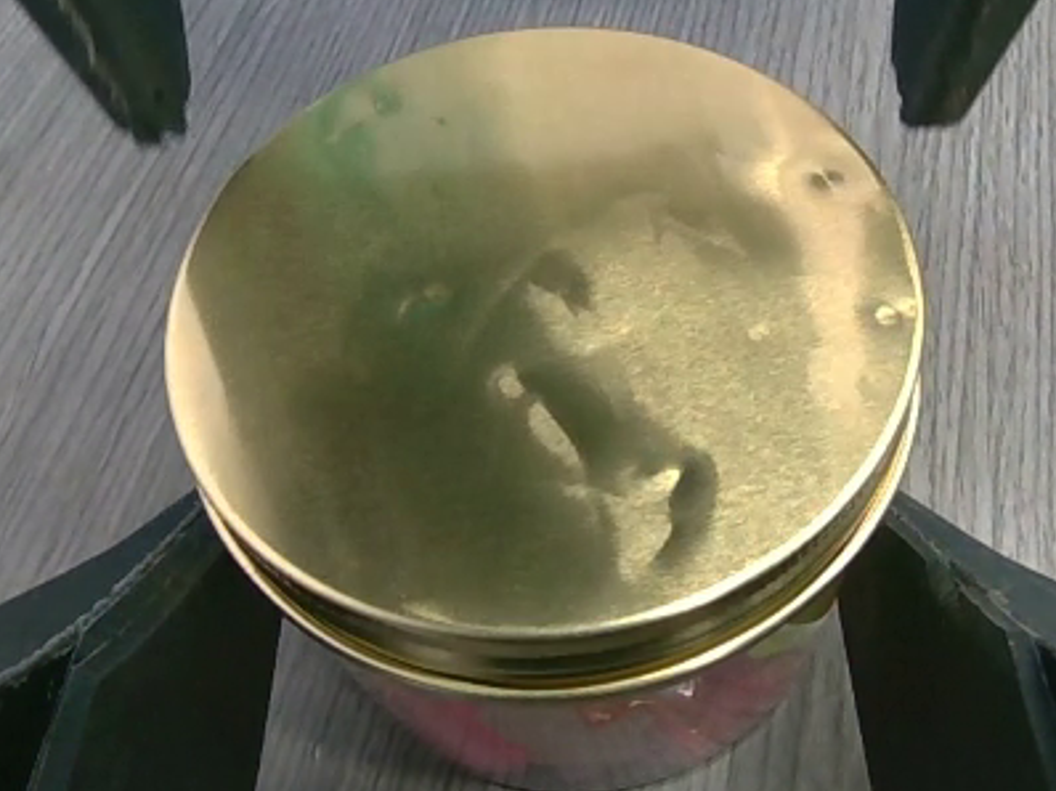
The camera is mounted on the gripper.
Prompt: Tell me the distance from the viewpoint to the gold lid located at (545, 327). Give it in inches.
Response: 4.2 inches

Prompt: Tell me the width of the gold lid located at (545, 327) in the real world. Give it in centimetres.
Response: 7.7 centimetres

